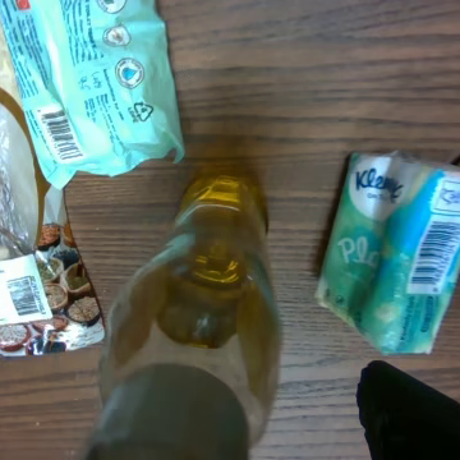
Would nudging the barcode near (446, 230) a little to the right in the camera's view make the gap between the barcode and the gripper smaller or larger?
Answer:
larger
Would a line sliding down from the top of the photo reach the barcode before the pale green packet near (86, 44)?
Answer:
no
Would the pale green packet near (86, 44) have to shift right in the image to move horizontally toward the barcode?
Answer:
yes
